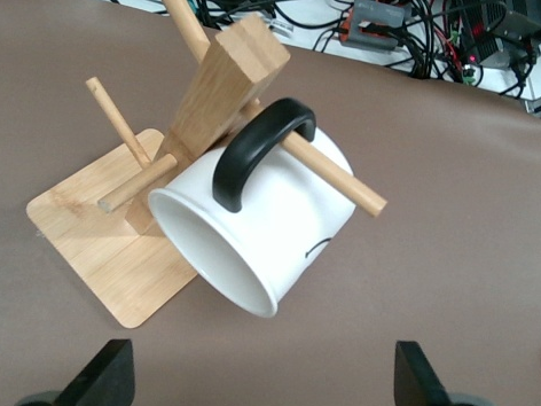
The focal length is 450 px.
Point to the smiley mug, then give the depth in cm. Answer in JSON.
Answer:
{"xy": [260, 220], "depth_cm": 21.5}

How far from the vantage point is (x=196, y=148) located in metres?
0.255

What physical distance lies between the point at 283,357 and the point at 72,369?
217 millimetres

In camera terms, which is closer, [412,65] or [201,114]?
[201,114]

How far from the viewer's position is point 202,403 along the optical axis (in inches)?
18.16

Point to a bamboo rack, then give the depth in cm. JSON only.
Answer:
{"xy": [139, 184], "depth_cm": 26.0}

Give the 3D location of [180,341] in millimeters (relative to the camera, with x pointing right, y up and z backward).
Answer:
(-93, -144, -469)

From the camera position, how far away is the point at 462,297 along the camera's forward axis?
63.3 cm

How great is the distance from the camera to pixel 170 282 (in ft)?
1.556

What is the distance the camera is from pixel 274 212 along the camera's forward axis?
220 millimetres

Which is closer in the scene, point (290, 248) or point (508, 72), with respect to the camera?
point (290, 248)

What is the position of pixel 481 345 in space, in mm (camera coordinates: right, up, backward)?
(304, -205, -624)

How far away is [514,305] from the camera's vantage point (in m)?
0.668

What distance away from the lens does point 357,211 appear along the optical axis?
0.600 metres

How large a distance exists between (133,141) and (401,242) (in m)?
0.407

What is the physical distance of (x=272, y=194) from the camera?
0.727ft

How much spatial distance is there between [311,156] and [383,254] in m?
0.428

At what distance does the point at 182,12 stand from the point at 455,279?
1.865 feet

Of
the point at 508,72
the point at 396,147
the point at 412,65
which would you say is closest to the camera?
the point at 396,147
